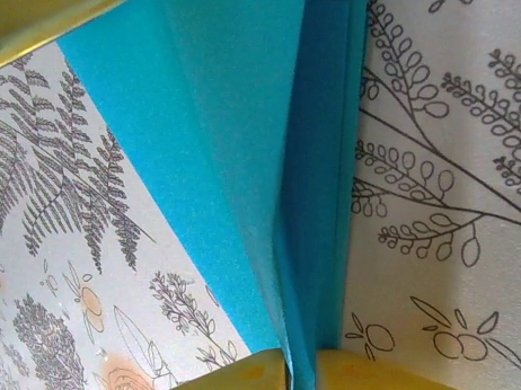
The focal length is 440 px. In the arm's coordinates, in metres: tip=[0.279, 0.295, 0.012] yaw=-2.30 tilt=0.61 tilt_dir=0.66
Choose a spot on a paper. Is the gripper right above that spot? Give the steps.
Paper: at (262, 134)
Spot straight below the gripper: (304, 369)
Error right in the picture: about -0.005 m
Error up in the picture: about 0.051 m
Picture right, in the arm's axes = (cos(yaw), sin(yaw)) = (cos(-2.30), sin(-2.30)) = (-0.666, -0.746)
Picture up, in the arm's axes = (-sin(yaw), cos(yaw)) = (0.746, -0.666)
Move = error right * picture right + error up * picture up = -0.005 * (-0.666, -0.746) + 0.051 * (0.746, -0.666) = (0.041, -0.030) m
Goal = tip + move = (0.279, 0.295) + (0.041, -0.030) = (0.320, 0.265) m
Length of the move = sqrt(0.041^2 + (-0.030)^2) = 0.051 m
Lined up (within 0.02 m)? 0.051 >= 0.02, so no
